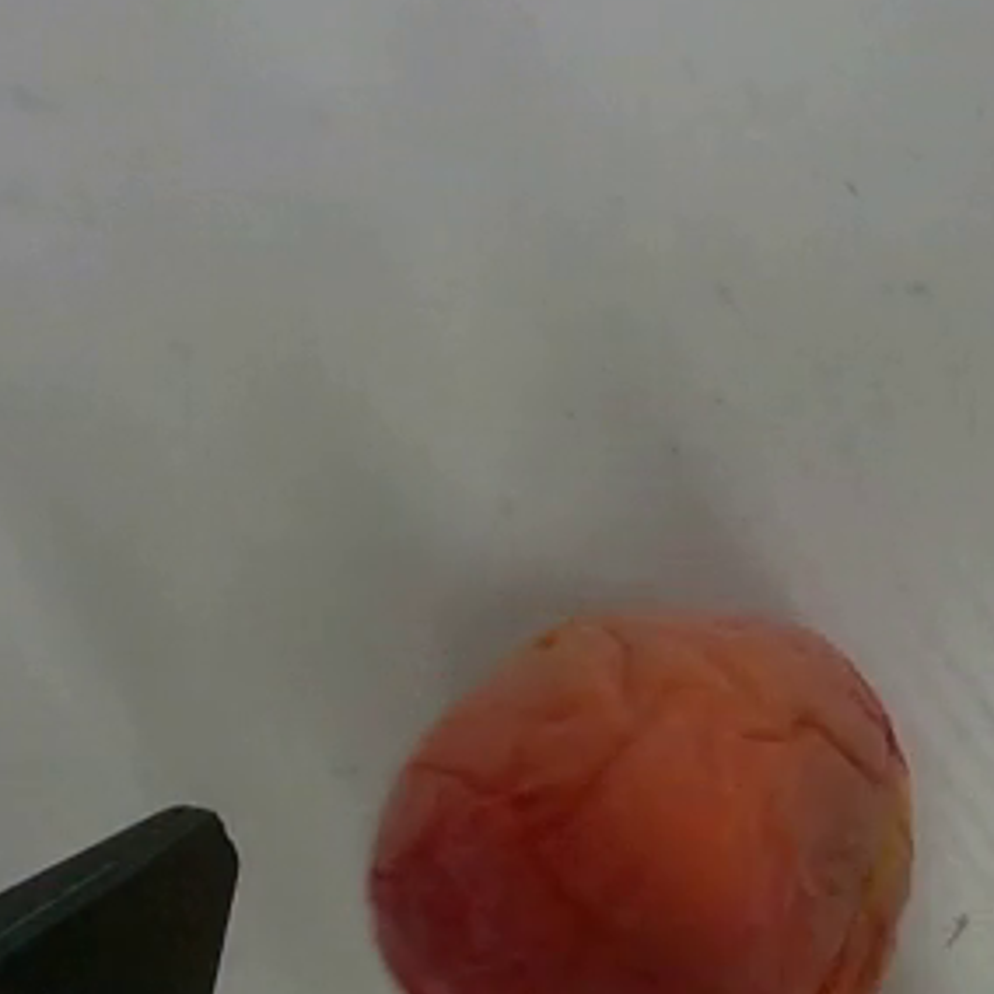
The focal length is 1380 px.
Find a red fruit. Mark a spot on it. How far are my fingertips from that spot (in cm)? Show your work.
Where the fingertips would meet: at (617, 835), depth ≈ 14.9 cm
Red fruit: at (645, 845), depth ≈ 13.9 cm
Ahead = object depth - fingertip depth = 13.9 - 14.9 = -1.0 cm
Right of the fingertips ≈ 0.3 cm
Down from the fingertips ≈ 0.0 cm
Straight-line distance = √(ahead² + right² + down²) = √((-1.0)² + 0.3² + 0.0²) = 1.0 cm
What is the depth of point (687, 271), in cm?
19.8
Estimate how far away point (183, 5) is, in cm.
20.6
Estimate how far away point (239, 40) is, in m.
0.20
